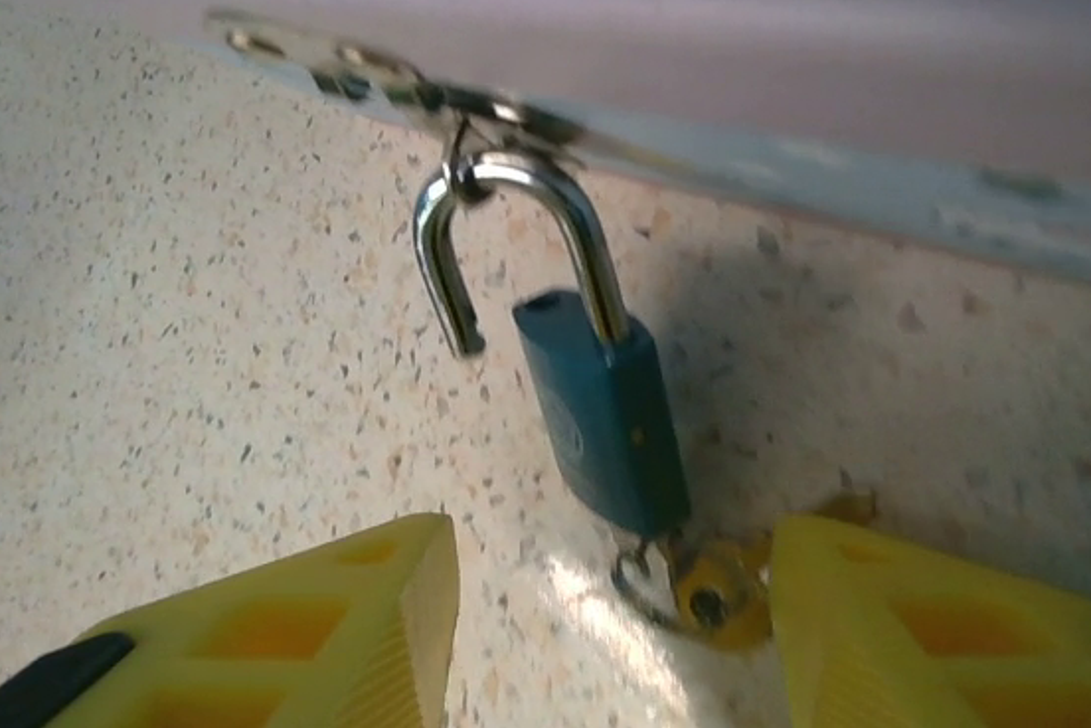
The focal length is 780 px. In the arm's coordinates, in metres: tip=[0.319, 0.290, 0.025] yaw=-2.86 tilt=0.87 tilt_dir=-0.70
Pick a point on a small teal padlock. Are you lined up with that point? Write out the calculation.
Small teal padlock: at (591, 355)
Where the gripper would land if lowered straight down: (633, 548)
Error right in the image ≈ 0.004 m
Error up in the image ≈ 0.023 m
Image right, in the arm's axes = (cos(yaw), sin(yaw)) = (cos(-2.86), sin(-2.86)) = (-0.961, -0.278)
Image up, in the arm's axes = (-sin(yaw), cos(yaw)) = (0.278, -0.961)
Move = error right × image right + error up × image up = 0.004 × (-0.961, -0.278) + 0.023 × (0.278, -0.961) = (0.003, -0.023) m
Target = tip + move = (0.319, 0.290) + (0.003, -0.023) = (0.322, 0.267) m
Distance to move = √(0.003² + (-0.023)²) = 0.023 m
Lined up (within 0.02 m)? 0.023 ≥ 0.02, so no
